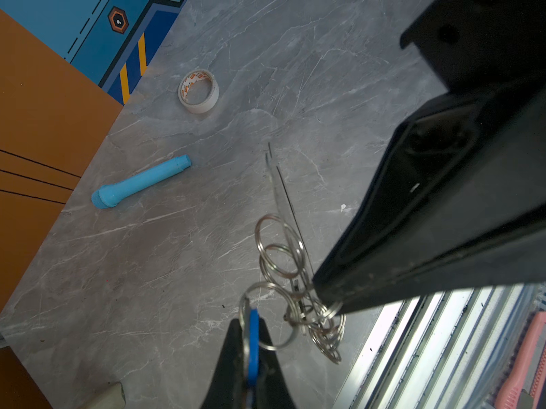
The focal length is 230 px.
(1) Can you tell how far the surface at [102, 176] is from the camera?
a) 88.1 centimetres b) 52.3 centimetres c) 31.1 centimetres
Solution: b)
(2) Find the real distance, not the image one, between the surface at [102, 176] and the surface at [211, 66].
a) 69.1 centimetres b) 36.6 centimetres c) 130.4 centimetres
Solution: b)
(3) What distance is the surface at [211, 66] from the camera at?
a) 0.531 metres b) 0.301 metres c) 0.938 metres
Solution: a)
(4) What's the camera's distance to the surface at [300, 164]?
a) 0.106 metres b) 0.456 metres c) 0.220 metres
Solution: b)
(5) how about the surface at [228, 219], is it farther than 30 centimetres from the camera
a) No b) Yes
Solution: b)
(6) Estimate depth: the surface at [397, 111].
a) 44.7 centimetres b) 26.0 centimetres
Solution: a)
